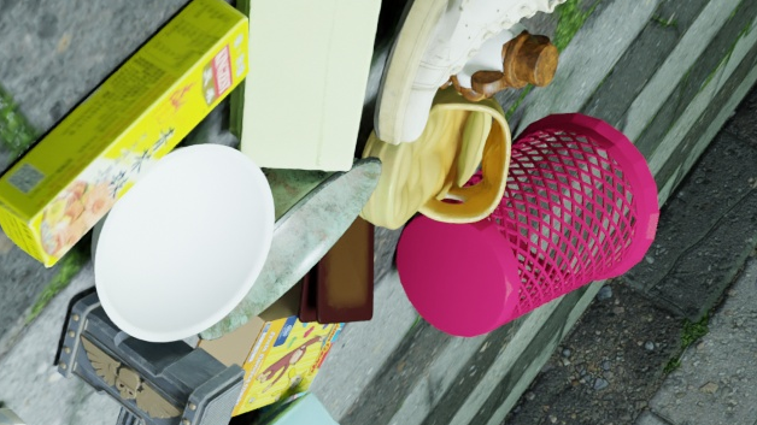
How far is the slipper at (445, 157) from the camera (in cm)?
86.1
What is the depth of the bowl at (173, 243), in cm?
58.5
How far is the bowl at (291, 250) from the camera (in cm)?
69.3
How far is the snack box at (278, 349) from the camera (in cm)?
83.2
